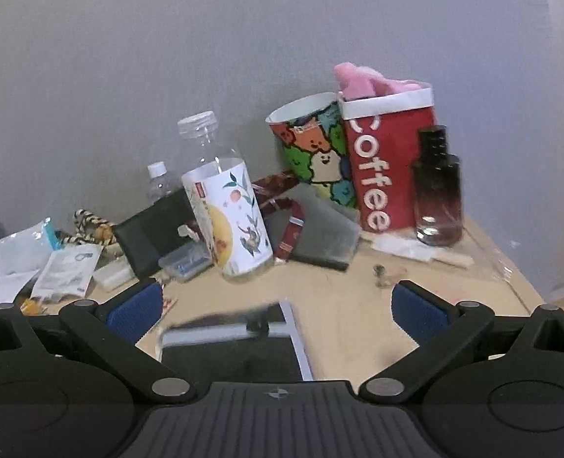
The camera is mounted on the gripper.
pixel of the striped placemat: Striped placemat not found.
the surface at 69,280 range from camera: 43 cm.
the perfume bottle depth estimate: 32 cm.
